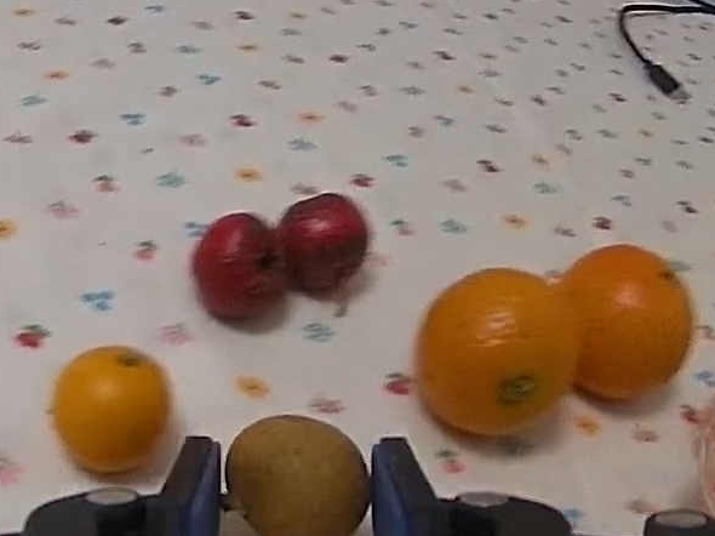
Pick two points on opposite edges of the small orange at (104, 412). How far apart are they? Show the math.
Physical span ≈ 2.5 cm
Endpoints: (49, 412), (172, 412)
Span in the image = 172 - 49 = 123 px
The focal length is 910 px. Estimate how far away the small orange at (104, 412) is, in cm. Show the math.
Depth = focal length * physical span / span in the image = 910 * 2.5 / 123 = 18.5 cm
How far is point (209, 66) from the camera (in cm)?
32.4
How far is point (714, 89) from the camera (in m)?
0.452
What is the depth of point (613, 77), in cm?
42.0
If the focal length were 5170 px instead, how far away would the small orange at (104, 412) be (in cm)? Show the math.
Depth = focal length * physical span / span in the image = 5170 * 2.5 / 123 = 105.1 cm
